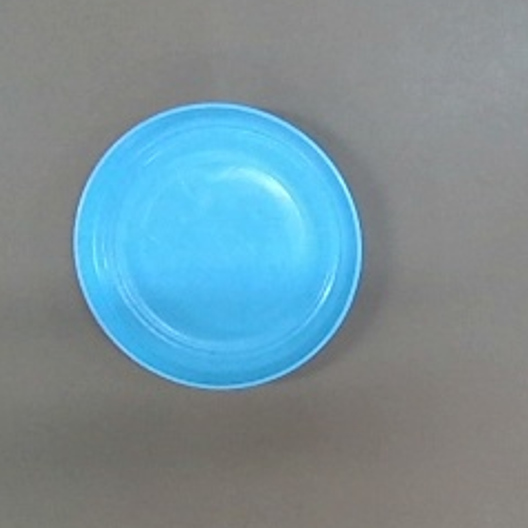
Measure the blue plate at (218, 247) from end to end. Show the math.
Real size ≈ 19.8 cm
Endpoints: (115, 143), (321, 349)
Size in the image = √((321 − 115)² + (349 − 143)²) = 291 px
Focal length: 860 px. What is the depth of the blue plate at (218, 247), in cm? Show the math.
Depth = focal length × real size / size in the image = 860 × 19.8 / 291 = 58.5 cm
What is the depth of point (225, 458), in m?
0.64
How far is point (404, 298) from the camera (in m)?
0.62
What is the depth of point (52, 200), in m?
0.61
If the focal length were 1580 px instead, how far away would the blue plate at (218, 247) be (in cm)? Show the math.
Depth = focal length × real size / size in the image = 1580 × 19.8 / 291 = 107.5 cm
